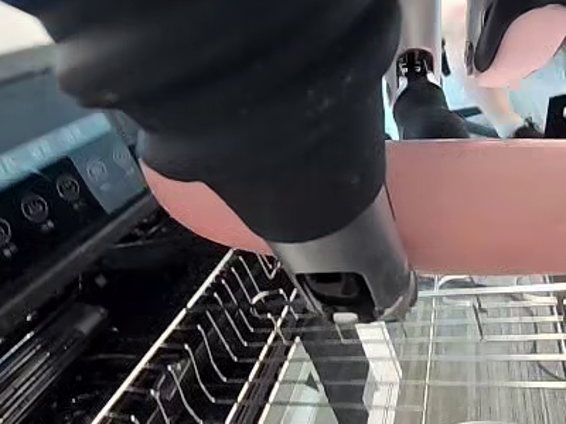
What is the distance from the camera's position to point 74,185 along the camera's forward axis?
26.8 cm

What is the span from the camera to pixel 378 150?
0.071m

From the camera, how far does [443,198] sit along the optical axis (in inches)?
3.80

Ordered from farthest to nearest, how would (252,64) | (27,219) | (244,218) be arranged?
(27,219), (244,218), (252,64)

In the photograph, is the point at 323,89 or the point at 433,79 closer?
the point at 323,89

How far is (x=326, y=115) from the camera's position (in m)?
0.058

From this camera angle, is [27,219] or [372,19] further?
[27,219]

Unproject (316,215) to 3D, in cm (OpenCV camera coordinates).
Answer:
(0.6, 0.1, 7.2)

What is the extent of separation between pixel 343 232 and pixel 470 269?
0.050m

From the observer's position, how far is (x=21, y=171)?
0.796ft

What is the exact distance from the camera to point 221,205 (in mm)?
113

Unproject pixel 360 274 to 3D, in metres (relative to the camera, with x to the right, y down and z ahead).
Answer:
(0.016, 0.013, 0.088)

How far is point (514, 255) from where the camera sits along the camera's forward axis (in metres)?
0.100

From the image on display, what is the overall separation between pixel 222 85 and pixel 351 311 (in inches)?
2.67

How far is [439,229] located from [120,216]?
0.804ft

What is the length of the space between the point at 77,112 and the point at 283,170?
0.253m

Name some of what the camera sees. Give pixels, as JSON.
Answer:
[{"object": "rack wires", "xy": [419, 409]}]

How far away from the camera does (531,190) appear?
88mm
